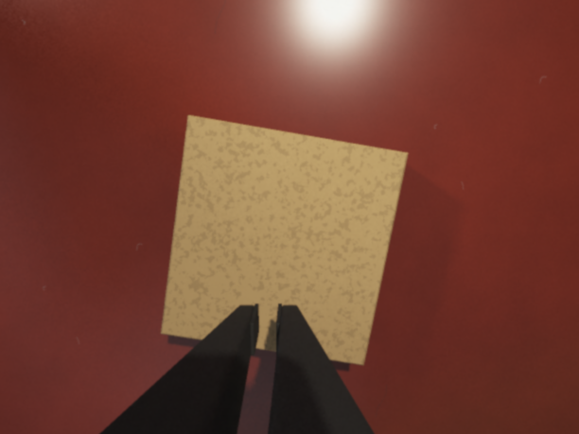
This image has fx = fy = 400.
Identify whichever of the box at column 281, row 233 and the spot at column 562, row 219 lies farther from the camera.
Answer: Looks like the spot at column 562, row 219.
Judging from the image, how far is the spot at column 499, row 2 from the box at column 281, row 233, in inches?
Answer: The distance is about 6.0in.
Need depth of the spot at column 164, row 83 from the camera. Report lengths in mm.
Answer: It's 200mm away.
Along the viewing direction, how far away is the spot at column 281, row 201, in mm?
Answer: It's 177mm away.
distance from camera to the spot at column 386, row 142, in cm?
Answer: I'd say 20.4cm.
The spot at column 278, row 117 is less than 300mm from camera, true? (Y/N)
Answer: Y
